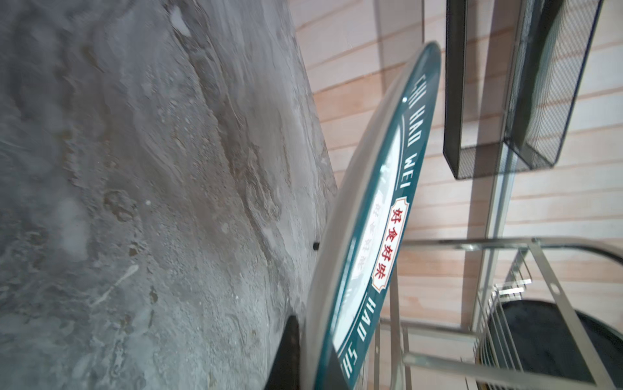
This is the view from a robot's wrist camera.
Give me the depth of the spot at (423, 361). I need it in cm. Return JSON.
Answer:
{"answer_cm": 24.5}
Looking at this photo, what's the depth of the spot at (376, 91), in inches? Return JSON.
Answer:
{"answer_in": 19.0}
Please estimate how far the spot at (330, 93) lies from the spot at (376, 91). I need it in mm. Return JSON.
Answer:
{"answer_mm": 103}
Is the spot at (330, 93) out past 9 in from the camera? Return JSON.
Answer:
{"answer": true}
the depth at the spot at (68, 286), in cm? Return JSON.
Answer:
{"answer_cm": 11.8}
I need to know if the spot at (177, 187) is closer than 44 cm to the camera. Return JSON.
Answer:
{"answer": true}
